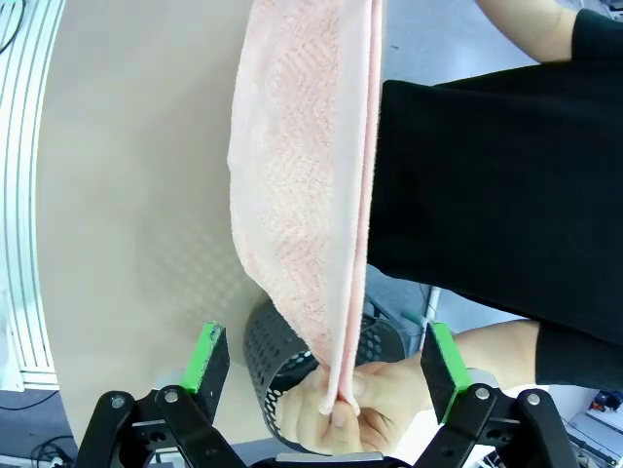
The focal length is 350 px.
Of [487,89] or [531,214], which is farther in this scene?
[487,89]

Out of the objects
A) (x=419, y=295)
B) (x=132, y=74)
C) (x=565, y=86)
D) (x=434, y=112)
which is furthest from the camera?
(x=419, y=295)

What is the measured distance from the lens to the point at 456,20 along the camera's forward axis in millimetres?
1816

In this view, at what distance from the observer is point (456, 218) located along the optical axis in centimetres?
51.8

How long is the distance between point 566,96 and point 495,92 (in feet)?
0.425

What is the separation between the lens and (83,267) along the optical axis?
0.471 m

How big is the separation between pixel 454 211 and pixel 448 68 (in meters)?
1.760

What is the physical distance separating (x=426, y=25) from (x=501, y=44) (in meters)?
0.795

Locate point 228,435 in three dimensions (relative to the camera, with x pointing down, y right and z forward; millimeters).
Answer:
(405, -178, 646)

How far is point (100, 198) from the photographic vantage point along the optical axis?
46.7 centimetres

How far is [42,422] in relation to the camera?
1.219m

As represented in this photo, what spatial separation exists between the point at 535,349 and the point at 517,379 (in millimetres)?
49

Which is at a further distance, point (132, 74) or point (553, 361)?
point (132, 74)

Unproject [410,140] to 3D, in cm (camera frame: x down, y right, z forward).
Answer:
(-17.8, 17.3, 59.6)

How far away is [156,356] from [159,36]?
531 millimetres

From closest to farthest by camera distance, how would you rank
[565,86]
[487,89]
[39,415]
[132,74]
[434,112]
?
[565,86], [132,74], [487,89], [434,112], [39,415]

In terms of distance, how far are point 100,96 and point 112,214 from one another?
0.184 meters

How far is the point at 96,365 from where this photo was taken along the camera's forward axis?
50.3cm

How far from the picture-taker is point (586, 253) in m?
0.338

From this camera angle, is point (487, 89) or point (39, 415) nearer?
point (487, 89)

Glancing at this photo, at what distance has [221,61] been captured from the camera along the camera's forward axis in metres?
0.505

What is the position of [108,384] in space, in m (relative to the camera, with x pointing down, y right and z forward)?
(0.255, -0.364, 0.518)

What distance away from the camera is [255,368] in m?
0.498
